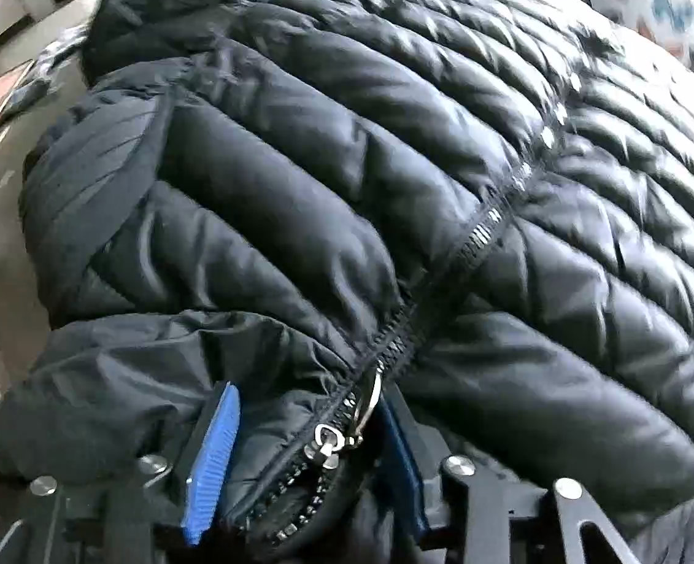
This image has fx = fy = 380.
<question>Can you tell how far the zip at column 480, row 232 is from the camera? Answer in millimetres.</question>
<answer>131</answer>
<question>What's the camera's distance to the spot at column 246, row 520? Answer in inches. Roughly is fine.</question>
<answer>3</answer>
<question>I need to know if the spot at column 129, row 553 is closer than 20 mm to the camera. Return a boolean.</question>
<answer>false</answer>
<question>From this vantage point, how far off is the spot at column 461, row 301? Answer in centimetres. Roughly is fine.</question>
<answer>13</answer>
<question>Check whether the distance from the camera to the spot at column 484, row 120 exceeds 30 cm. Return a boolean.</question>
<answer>false</answer>
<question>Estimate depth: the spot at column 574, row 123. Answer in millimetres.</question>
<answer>171</answer>
